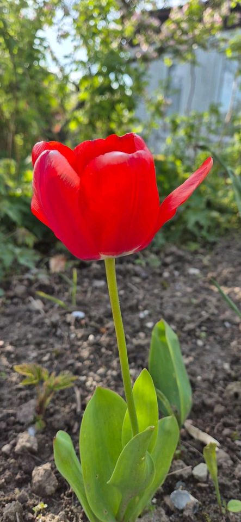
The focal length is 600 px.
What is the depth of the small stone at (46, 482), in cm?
39.6
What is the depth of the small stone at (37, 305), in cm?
71.0
